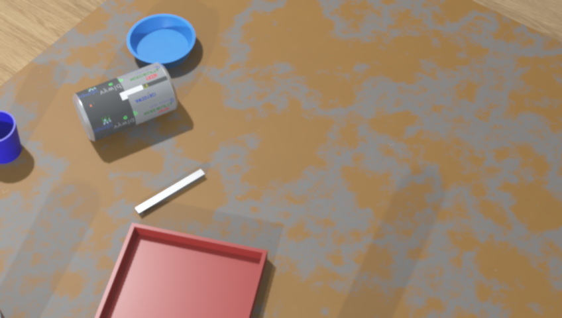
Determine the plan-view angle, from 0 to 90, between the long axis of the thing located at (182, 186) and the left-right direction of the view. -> 37 deg
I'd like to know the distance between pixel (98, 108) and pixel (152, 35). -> 7.7 in
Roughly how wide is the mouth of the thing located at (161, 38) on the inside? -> 3.4 in
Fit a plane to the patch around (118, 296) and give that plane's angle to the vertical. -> 90 deg
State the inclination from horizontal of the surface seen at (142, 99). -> 49 deg
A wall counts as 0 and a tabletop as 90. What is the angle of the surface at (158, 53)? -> 90 deg
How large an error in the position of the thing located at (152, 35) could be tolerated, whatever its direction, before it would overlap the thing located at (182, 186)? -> 6.9 in
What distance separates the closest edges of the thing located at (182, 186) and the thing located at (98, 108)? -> 3.8 in
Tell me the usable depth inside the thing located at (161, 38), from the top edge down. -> 0.7 in
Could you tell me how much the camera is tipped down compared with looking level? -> 54 deg
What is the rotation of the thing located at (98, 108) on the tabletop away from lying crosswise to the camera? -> 28 deg
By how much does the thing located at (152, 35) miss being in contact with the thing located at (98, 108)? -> 0.8 in
